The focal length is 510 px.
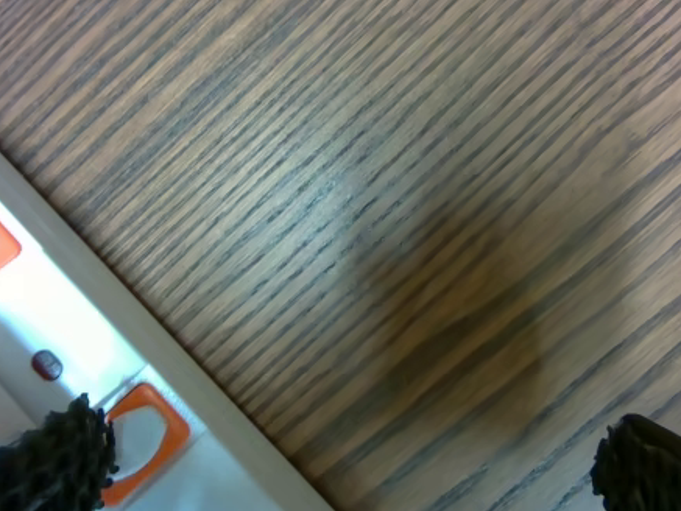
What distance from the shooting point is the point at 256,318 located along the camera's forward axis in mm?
127

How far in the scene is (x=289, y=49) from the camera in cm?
12.5

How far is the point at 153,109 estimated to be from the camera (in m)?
0.13

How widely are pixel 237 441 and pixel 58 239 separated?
63 millimetres

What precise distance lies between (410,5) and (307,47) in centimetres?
2.7

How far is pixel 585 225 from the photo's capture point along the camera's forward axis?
11.6 centimetres

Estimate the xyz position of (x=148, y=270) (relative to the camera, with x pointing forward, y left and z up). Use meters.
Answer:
(0.131, 0.048, -0.004)

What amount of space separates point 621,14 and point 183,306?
0.416 feet

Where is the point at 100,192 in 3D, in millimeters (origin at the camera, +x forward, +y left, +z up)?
(132, 61, 16)

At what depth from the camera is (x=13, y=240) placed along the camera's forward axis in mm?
113

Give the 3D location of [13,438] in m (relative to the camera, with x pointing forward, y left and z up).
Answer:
(0.091, 0.057, -0.032)

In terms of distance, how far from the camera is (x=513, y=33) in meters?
0.12

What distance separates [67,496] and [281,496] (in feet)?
0.14

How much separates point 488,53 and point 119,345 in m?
0.11

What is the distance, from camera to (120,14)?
5.15 inches

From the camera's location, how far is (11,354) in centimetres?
10.7

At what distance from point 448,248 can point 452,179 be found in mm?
16

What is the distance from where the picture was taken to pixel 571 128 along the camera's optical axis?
0.12 meters
